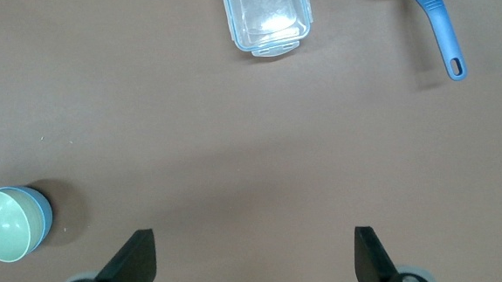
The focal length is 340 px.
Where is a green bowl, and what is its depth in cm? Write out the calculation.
Position in the image: (11, 225)
Opposite edges: (24, 187), (24, 256)
Apparent size = 256 − 187 = 69 px
True size ≈ 11.9 cm
Depth = focal length × true size / apparent size = 340 × 11.9 / 69 = 58.6 cm
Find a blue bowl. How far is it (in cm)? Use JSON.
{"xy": [46, 214], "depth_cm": 62.1}
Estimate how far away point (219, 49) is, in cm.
64.2
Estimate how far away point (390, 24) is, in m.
0.630
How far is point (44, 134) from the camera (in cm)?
66.2
